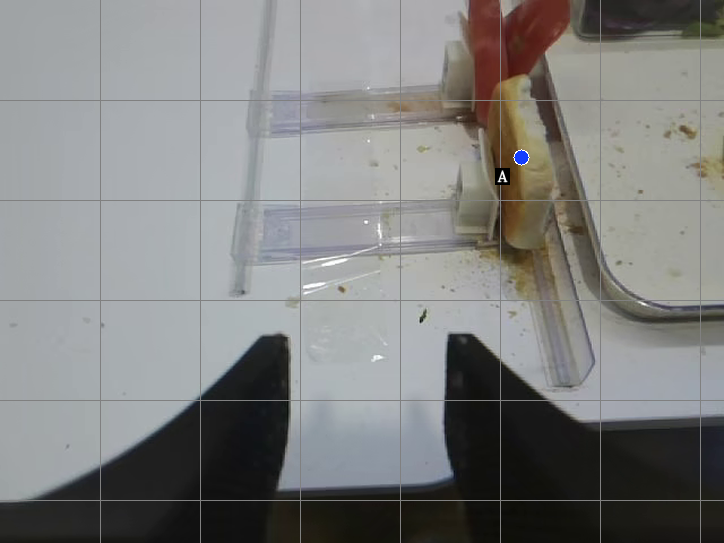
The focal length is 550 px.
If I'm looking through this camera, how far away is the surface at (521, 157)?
About 10.0 inches from the camera.

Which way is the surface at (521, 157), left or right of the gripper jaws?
Right, that's it.

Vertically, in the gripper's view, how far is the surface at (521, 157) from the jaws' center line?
Go 0.6 inches up.

